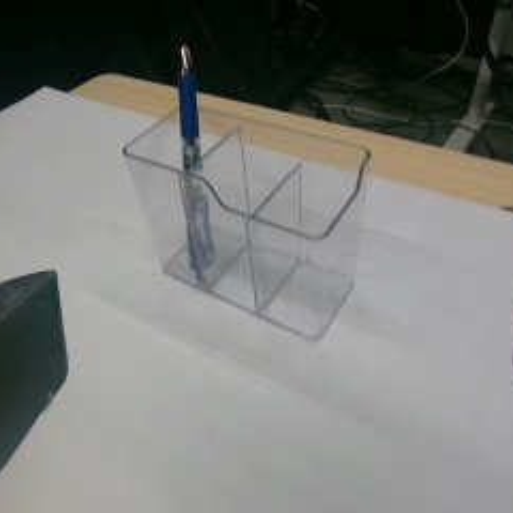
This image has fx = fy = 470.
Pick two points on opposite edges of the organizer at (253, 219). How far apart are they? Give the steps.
True size ≈ 11.5 cm
Opposite edges: (218, 298), (262, 122)
Size in the image = √((262 - 218)² + (298 - 122)²) = 181 px
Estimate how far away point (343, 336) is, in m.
0.282
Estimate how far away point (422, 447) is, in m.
0.232
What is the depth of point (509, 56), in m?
1.400
